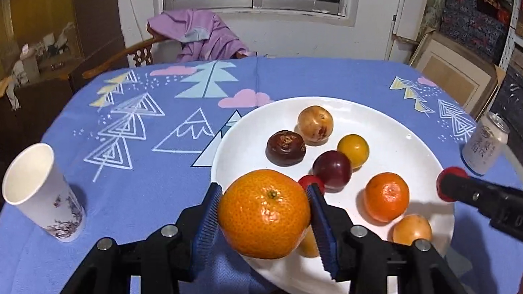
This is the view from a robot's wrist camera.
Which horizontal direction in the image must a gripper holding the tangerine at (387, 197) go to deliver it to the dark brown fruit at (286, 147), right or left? Left
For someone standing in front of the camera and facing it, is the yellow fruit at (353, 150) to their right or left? Left
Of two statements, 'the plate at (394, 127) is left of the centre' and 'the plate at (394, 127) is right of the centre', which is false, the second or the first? The first
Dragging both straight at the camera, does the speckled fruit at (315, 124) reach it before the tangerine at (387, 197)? No
